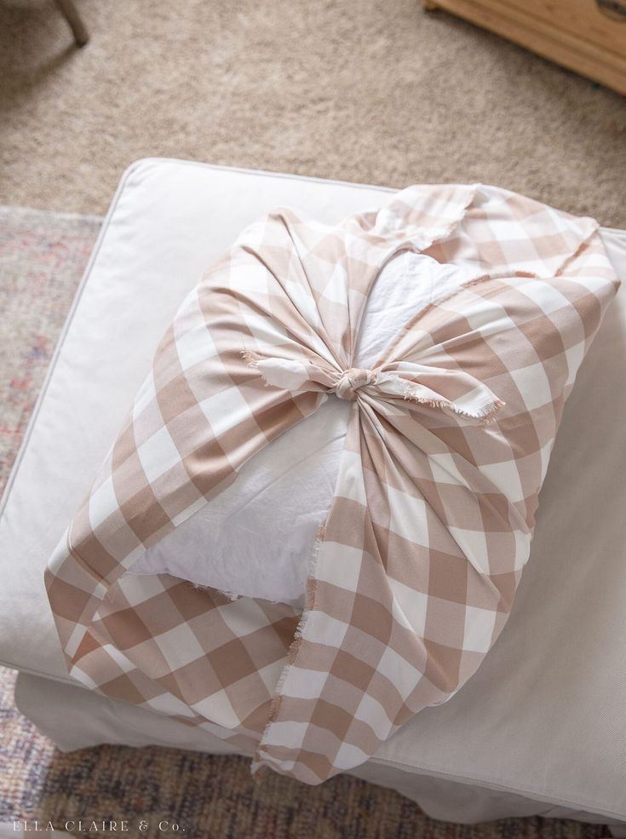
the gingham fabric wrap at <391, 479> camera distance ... 39.2 inches.
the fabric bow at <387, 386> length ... 8.9 inches.
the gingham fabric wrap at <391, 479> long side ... 21.5 inches.
